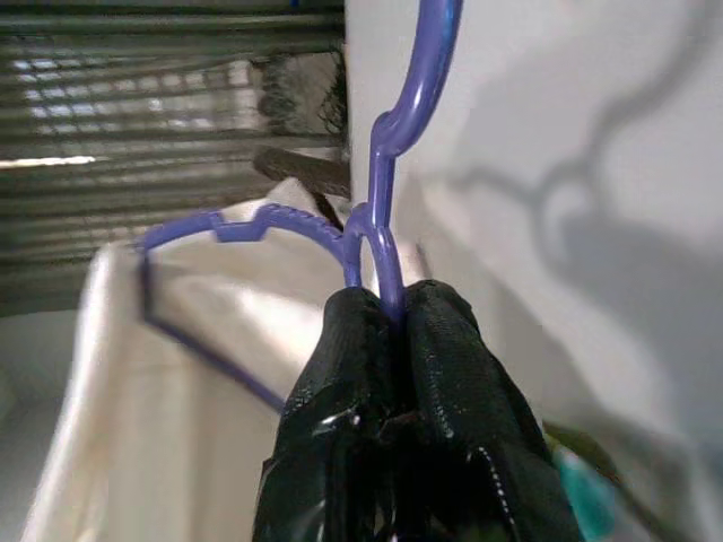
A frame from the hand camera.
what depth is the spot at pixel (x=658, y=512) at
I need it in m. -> Roughly 0.126m
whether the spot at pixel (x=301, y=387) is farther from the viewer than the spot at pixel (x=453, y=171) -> Nope
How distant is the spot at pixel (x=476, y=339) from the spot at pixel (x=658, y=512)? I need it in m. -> Roughly 0.099m
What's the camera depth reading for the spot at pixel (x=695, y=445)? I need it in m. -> Roughly 0.112m
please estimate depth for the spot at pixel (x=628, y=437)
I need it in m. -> Roughly 0.134m
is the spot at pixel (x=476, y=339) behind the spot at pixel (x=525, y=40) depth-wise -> Nope
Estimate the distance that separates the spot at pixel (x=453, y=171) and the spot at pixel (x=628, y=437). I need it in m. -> Roughly 0.157m
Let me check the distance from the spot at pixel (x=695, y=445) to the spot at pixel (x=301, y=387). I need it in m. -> Roughly 0.105m
